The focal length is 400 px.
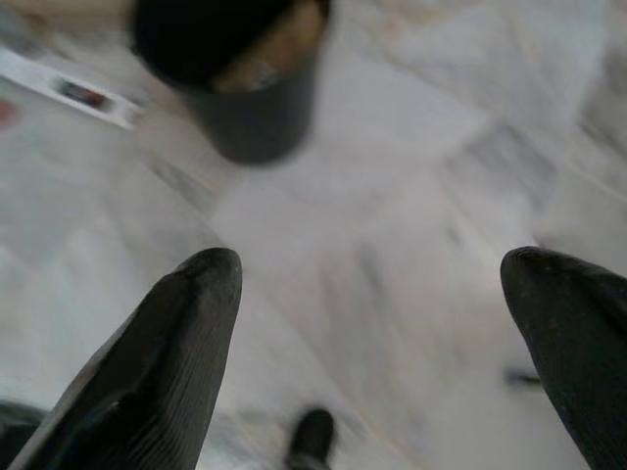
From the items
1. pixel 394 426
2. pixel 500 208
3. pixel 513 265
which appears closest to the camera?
pixel 513 265

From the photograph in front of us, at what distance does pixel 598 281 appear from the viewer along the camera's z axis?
7.0 centimetres

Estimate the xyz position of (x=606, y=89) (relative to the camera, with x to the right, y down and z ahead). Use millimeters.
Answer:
(618, -289, 837)

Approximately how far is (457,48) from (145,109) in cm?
68.3

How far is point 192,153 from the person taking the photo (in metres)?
0.830

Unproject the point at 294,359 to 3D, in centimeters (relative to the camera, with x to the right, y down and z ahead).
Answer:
(-3.1, 22.9, 68.8)

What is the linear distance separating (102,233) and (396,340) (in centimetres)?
60.4

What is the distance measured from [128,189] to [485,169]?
0.726 metres

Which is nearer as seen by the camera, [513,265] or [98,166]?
[513,265]

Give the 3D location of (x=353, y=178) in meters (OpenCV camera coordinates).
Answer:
(0.082, -0.099, 0.804)

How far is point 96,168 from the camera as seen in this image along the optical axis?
83.0 centimetres

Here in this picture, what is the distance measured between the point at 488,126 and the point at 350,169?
303 millimetres

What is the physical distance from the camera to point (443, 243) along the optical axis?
75.4cm

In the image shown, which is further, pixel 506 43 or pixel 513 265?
pixel 506 43

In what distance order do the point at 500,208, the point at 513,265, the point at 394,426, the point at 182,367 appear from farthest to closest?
1. the point at 500,208
2. the point at 394,426
3. the point at 513,265
4. the point at 182,367

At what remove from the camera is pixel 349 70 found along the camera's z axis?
33.81 inches

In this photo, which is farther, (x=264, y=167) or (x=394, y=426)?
(x=264, y=167)

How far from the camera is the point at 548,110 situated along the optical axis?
831mm

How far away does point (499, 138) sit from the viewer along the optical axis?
0.819m

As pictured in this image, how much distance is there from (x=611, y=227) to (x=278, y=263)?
0.661 metres

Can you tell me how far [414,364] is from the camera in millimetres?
687

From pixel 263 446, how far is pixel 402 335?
0.975 feet

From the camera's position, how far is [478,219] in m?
0.774
